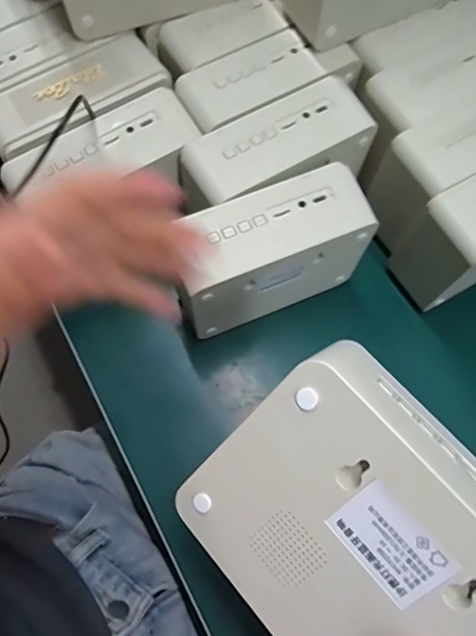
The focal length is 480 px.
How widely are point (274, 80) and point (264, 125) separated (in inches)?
1.68

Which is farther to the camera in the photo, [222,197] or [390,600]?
[222,197]

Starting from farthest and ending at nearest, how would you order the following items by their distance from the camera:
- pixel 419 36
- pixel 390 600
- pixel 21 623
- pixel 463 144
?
pixel 419 36, pixel 463 144, pixel 21 623, pixel 390 600

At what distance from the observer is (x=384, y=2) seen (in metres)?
0.361

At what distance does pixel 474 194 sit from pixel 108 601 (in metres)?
0.394

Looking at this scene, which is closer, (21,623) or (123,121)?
(21,623)

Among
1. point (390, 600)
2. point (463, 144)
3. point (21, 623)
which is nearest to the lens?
point (390, 600)

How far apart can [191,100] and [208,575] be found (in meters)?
0.383

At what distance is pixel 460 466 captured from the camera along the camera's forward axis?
0.187 metres

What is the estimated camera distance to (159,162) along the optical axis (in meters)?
0.344

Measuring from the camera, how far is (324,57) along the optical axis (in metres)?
0.373

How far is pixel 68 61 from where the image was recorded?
0.370 metres

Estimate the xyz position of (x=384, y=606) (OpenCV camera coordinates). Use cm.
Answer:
(5.5, 10.8, 17.6)

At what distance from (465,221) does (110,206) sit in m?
0.238

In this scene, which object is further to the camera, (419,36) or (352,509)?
(419,36)

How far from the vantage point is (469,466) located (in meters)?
0.192

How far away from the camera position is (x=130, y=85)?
1.186ft

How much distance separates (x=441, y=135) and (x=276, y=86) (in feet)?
0.405

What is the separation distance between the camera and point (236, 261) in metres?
0.312

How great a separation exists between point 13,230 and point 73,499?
307 mm

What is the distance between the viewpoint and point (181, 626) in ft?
1.254

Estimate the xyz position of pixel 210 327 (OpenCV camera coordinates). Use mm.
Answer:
(-21, 9, 379)

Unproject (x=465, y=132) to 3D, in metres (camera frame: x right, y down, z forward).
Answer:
(0.162, -0.130, 0.349)
